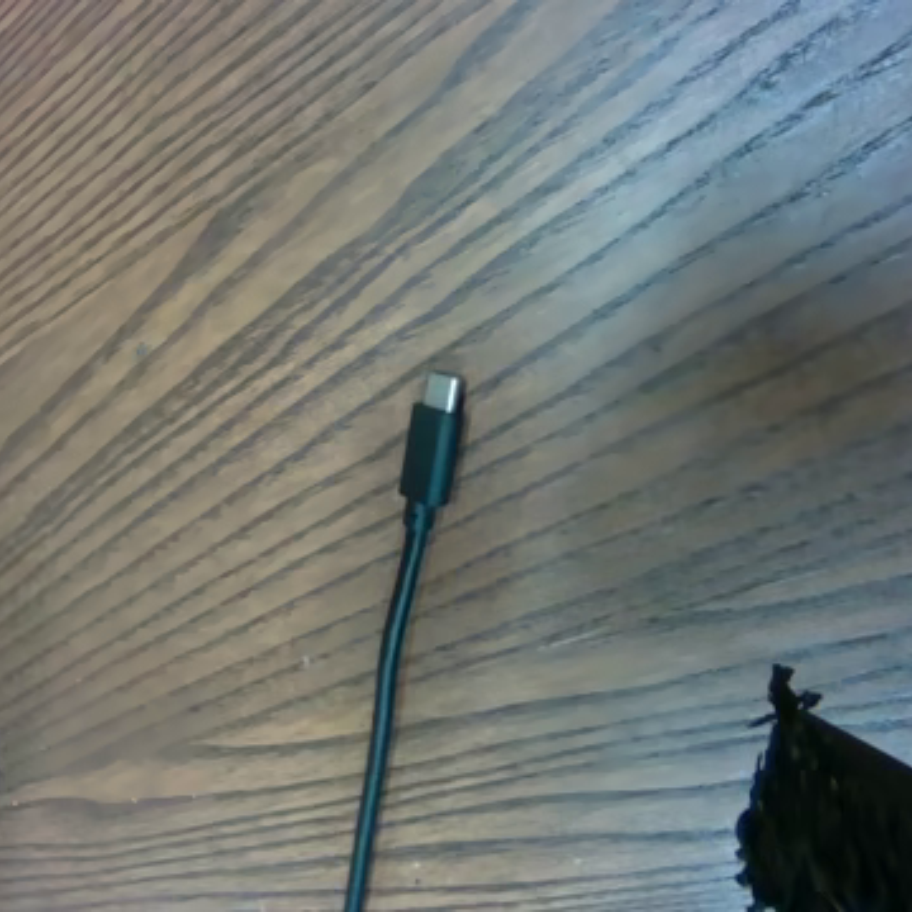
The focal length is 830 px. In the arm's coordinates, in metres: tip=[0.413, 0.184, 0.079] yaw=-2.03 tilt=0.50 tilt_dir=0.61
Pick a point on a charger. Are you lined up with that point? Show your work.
Charger: pixel (429, 444)
Going straight down, the gripper lands at: (548, 547)
Gap right in the picture ≈ -0.025 m
Gap up in the picture ≈ 0.021 m
Picture right, in the arm's axes = (cos(yaw), sin(yaw)) = (cos(-2.03), sin(-2.03)) = (-0.443, -0.896)
Picture up, in the arm's axes = (-sin(yaw), cos(yaw)) = (0.896, -0.443)
Move = gap right * picture right + gap up * picture up = -0.025 * (-0.443, -0.896) + 0.021 * (0.896, -0.443) = (0.030, 0.013) m
Target = tip + move = (0.413, 0.184) + (0.030, 0.013) = (0.443, 0.197) m
Length of the move = sqrt(0.030^2 + 0.013^2) = 0.033 m
Lined up (within 0.02 m)? 0.033 >= 0.02, so no
